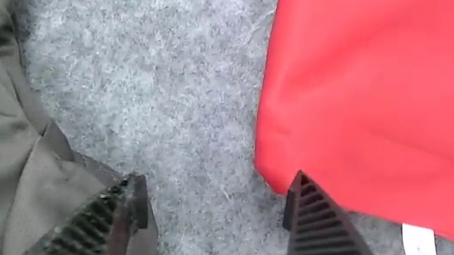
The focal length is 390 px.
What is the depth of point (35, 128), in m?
0.13
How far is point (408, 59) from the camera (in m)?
0.17
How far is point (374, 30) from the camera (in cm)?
17.3
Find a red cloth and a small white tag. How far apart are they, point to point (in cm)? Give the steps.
Red cloth: at (356, 105), depth: about 16.5 cm
Small white tag: at (417, 239), depth: about 17.3 cm
Difference across the image: about 6.6 cm
Depth difference = 17.3 - 16.5 = 0.8 cm
Straight-line distance = sqrt(difference across the image^2 + depth difference^2) = sqrt(6.6^2 + 0.8^2) = 6.6 cm
